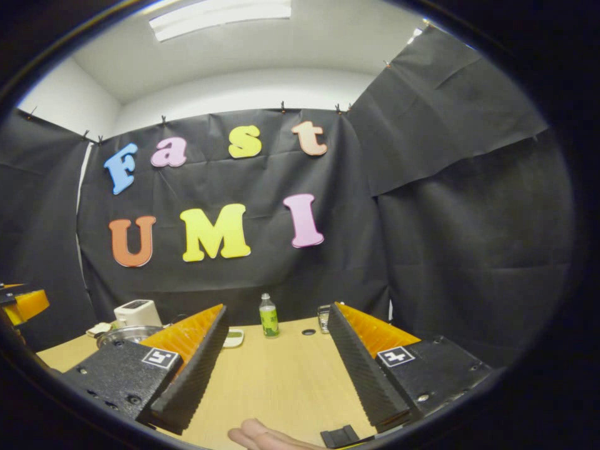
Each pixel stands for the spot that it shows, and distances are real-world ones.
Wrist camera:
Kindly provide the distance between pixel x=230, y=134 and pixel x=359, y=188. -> About 858 mm apart.
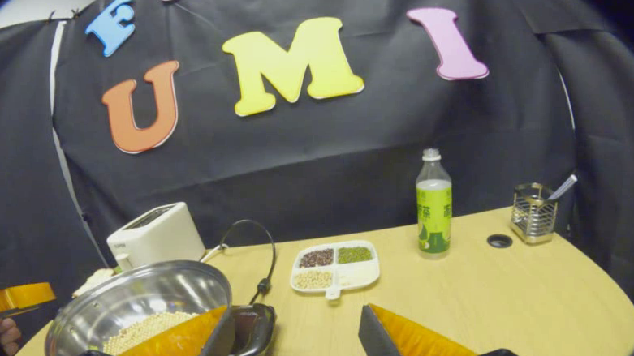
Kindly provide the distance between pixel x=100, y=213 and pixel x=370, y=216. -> About 887 mm apart.
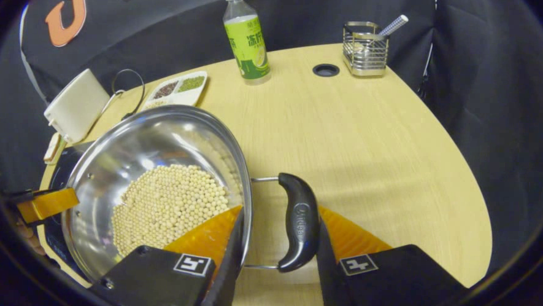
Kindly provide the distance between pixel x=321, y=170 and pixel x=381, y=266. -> About 173 mm apart.
